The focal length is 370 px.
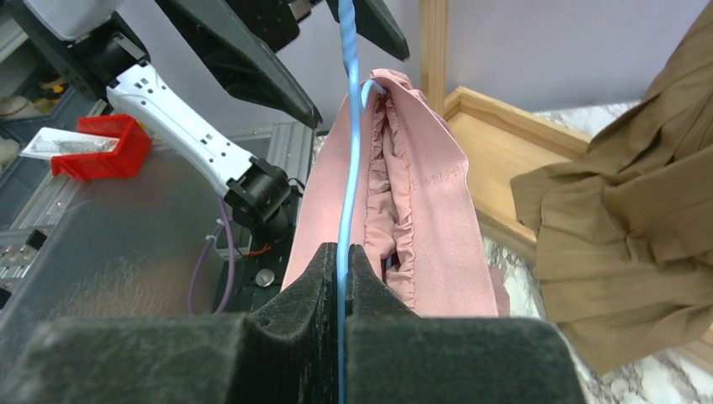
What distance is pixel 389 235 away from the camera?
225mm

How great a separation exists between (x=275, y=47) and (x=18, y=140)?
8.272ft

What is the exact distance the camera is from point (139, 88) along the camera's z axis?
0.456 metres

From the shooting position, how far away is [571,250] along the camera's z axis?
466 millimetres

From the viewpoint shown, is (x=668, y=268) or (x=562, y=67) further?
(x=562, y=67)

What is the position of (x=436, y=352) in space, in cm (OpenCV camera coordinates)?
(0.7, 1.3, 3.2)

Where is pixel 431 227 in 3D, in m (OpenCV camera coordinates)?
(0.042, 0.013, 0.210)

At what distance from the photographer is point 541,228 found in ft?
1.611

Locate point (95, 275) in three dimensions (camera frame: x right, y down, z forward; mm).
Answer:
(-452, 123, 620)

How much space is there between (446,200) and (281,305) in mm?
145

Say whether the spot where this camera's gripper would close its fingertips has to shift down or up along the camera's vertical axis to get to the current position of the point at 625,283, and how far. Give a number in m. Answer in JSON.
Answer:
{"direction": "down", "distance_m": 0.072}

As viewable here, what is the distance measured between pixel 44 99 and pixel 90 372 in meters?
2.966

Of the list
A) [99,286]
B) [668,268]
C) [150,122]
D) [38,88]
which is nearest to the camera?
[668,268]

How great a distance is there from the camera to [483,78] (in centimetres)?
71.1

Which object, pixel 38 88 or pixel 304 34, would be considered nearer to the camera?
pixel 304 34

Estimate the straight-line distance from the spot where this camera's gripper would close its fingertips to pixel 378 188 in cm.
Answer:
9.1

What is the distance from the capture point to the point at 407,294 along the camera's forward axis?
0.202m

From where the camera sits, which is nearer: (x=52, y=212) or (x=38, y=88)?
(x=52, y=212)

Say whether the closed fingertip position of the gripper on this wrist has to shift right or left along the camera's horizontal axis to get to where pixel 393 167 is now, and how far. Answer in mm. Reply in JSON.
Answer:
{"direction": "right", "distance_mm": 27}

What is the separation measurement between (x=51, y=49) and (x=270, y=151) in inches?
15.20

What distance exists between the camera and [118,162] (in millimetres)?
727

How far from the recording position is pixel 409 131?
225 mm

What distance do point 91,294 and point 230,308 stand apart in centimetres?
25.7

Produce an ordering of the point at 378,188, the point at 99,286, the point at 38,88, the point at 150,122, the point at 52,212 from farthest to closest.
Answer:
the point at 38,88, the point at 52,212, the point at 99,286, the point at 150,122, the point at 378,188

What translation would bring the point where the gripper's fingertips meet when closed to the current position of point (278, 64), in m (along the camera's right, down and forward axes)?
(-0.032, -0.084, 0.019)

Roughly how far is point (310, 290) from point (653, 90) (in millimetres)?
543

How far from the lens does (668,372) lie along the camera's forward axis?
417mm
